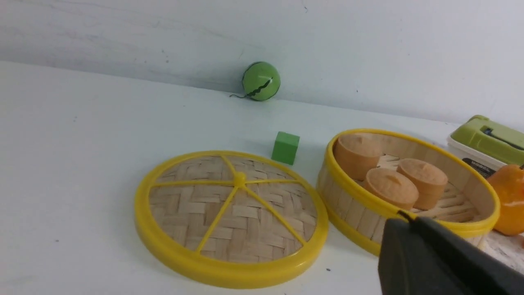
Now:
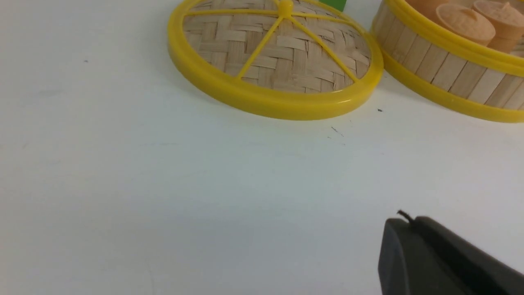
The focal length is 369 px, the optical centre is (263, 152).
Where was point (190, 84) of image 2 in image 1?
[153, 257]
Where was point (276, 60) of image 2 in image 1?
[232, 231]
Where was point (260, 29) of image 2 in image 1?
[218, 200]
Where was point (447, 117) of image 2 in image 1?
hidden
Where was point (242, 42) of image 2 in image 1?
[202, 214]
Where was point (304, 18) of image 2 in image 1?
[257, 184]
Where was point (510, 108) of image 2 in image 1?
hidden
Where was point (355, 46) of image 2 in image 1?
[302, 208]
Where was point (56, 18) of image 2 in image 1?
[31, 194]
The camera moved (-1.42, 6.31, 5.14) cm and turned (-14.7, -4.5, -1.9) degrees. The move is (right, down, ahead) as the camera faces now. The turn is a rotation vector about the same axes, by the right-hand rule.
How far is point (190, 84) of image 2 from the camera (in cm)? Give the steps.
Same point in image 1: (153, 257)
Lens distortion: small
Corrected for the turn = (153, 257) rotated by (14.7, 4.5, 1.9) degrees = (186, 156)
Parallax in y = 156 − 84 = 72 px
Pixels from centre = 156 − 152 = 4 px
Depth = (focal length × move down − pixels from centre × move ahead) / parallax = (369 × 6.31 − 4 × 5.14) / 72 = (2328.39 − 20.56) / 72 = 2307.83 / 72 = 32.1 cm
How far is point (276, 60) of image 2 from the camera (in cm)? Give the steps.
Same point in image 1: (232, 231)
Lens distortion: small
Corrected for the turn = (232, 231) rotated by (14.7, 4.5, 1.9) degrees = (261, 134)
Parallax in y = 134 − 60 = 74 px
Pixels from centre = 134 − 152 = -18 px
Depth = (focal length × move down − pixels from centre × move ahead) / parallax = (369 × 6.31 − (-18) × 5.14) / 74 = (2328.39 − (-92.52)) / 74 = 2420.91 / 74 = 32.7 cm
